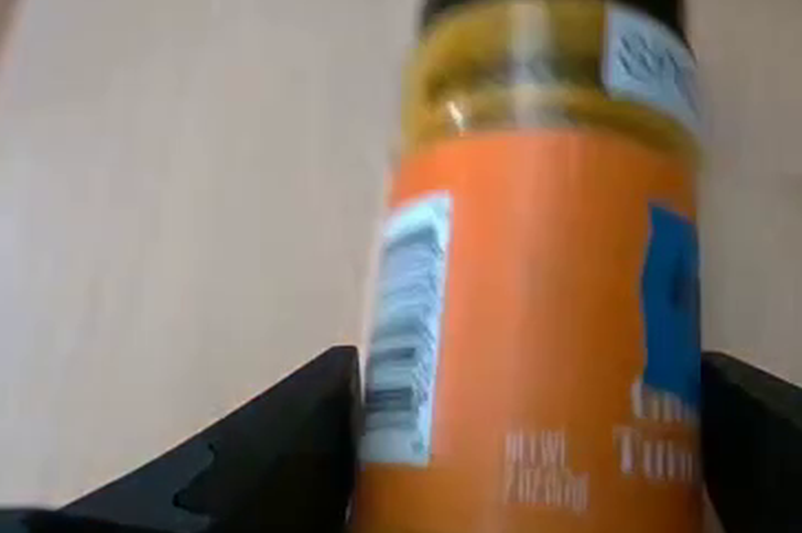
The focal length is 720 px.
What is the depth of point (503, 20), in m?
0.099
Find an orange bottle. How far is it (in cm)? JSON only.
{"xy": [536, 340], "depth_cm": 8.4}
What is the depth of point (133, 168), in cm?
15.2
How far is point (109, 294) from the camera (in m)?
0.143
